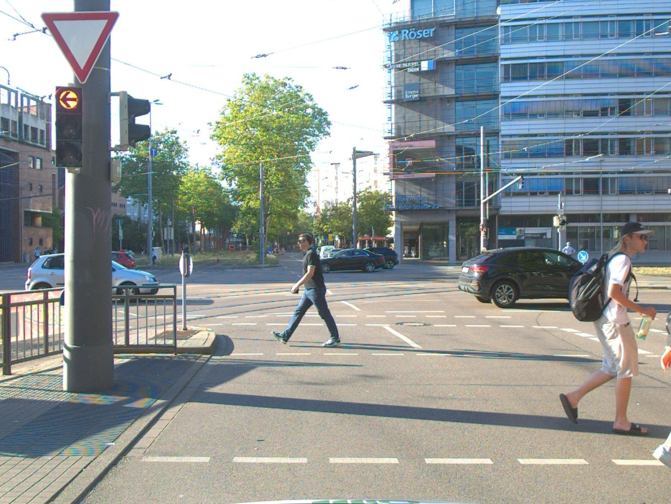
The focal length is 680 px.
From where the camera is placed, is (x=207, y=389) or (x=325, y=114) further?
(x=325, y=114)

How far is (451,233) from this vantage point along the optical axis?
63.1 meters

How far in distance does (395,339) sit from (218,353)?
125 inches

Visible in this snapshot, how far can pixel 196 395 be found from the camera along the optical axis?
732cm

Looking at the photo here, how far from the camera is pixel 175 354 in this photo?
9888 millimetres

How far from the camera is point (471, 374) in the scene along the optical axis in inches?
328

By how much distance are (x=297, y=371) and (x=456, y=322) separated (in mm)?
6610

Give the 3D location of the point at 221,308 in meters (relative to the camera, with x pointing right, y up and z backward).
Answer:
(-3.12, -1.46, -18.57)

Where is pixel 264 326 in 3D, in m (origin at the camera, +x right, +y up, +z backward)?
(-1.44, -1.44, -13.68)

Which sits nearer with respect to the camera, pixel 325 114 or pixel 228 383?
pixel 228 383

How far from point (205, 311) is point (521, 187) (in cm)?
4780

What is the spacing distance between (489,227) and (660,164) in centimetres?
1619

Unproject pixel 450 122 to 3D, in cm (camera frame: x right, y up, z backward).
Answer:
(1066, 1151, -6297)

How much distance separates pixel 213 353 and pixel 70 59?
4.58 m

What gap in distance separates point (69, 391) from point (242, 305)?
12.1 metres

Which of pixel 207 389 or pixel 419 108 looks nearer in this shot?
pixel 207 389

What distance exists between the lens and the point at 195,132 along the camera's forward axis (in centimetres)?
2336

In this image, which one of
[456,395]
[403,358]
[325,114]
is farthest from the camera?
[325,114]

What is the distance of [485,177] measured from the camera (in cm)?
5856

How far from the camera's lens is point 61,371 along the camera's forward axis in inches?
336

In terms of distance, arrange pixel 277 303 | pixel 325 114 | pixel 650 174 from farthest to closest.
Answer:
1. pixel 325 114
2. pixel 650 174
3. pixel 277 303

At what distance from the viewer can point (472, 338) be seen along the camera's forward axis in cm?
1195

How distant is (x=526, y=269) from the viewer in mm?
18097
